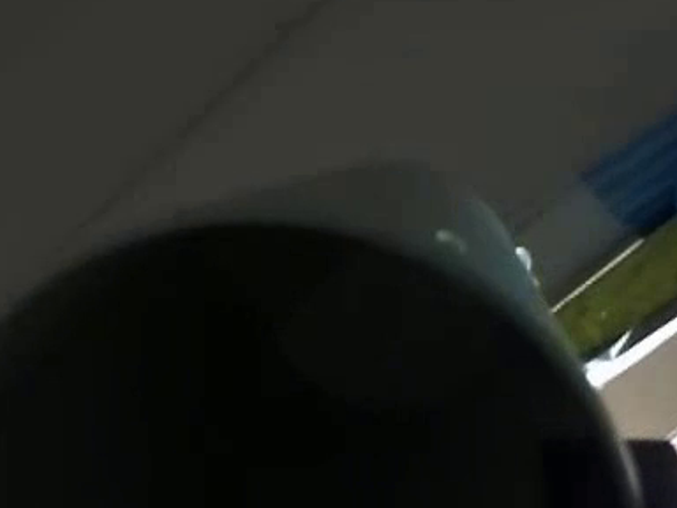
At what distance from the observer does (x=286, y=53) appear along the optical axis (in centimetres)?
35.0

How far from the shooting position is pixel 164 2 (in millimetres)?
358

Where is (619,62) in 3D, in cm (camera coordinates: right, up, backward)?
(6.9, 4.6, -31.9)

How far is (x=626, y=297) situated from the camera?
0.31 meters

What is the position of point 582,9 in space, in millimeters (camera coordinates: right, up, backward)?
(60, 60, -323)

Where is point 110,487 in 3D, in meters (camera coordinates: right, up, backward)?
(-0.033, -0.034, -0.187)

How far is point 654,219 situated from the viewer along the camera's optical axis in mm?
308

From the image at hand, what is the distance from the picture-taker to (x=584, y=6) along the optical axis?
1.060ft

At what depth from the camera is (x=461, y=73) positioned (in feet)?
1.10

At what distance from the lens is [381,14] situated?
0.34m

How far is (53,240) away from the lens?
14.62 inches

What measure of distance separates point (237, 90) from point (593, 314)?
0.379 feet

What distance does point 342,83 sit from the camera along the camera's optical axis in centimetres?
34.5
